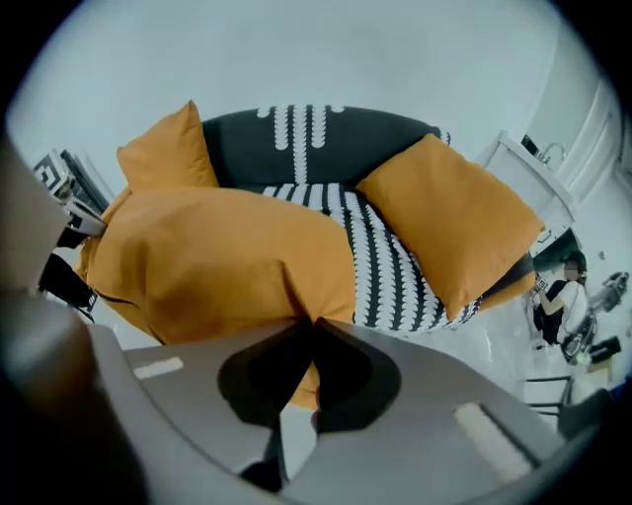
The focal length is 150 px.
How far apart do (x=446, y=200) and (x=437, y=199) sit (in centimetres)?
2.3

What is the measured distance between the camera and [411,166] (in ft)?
1.267

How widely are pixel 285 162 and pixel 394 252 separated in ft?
1.641

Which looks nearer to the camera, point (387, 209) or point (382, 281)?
point (382, 281)

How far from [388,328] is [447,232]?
0.271 meters

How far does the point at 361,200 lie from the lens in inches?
20.30

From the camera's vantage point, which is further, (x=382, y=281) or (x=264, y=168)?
(x=264, y=168)

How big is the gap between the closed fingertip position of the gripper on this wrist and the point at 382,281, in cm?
29.4

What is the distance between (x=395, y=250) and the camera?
1.283 ft

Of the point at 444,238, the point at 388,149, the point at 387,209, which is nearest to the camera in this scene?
the point at 444,238

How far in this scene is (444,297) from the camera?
11.20 inches

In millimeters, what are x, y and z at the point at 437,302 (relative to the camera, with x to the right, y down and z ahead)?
(311, 139, 315)

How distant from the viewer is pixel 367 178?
0.493 m

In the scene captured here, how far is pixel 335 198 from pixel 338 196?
0.020m

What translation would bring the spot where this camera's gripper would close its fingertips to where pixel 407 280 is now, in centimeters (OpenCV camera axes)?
(23.5, 2.9, 23.8)

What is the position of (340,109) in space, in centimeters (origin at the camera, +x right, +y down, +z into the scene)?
(7.9, -48.8, 41.2)

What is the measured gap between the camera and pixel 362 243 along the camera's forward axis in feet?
1.334

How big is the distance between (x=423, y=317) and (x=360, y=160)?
56.4cm

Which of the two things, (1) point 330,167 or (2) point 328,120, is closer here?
(2) point 328,120

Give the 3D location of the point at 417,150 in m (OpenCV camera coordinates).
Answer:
(0.331, -0.327, 0.391)

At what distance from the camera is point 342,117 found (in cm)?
42.5

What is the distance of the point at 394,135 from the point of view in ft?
1.472

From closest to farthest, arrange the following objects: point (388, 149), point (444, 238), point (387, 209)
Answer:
1. point (444, 238)
2. point (387, 209)
3. point (388, 149)

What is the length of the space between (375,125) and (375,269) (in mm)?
510

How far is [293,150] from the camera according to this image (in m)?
0.494

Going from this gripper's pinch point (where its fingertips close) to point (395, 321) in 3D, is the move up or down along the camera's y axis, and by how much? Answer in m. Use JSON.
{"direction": "down", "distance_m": 0.121}

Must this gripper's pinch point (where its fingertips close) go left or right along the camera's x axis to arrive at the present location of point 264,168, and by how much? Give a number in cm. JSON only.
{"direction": "left", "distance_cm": 20.8}
